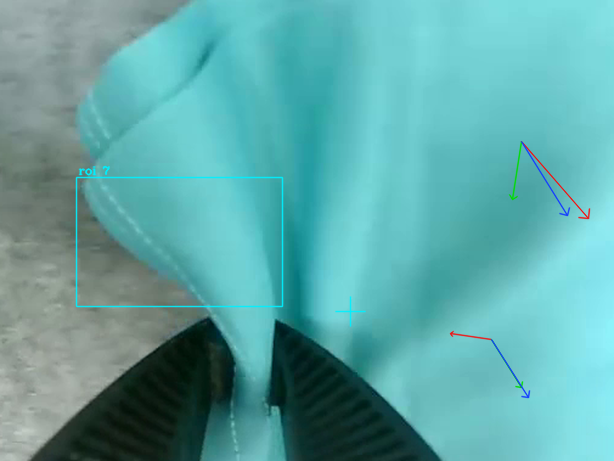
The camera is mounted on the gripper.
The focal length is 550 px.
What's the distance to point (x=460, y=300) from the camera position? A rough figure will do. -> roughly 133 millimeters
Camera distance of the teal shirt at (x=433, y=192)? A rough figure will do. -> roughly 124 millimeters
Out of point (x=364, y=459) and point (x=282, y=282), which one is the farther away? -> point (x=282, y=282)
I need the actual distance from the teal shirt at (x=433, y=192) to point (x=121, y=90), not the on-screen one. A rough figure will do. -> roughly 71 millimeters
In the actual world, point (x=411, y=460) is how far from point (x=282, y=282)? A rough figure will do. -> roughly 54 millimeters
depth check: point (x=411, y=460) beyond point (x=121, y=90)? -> nope
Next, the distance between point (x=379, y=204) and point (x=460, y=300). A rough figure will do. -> roughly 32 millimeters
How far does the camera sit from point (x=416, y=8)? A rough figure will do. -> roughly 110 millimeters
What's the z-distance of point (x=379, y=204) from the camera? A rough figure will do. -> roughly 124 millimeters
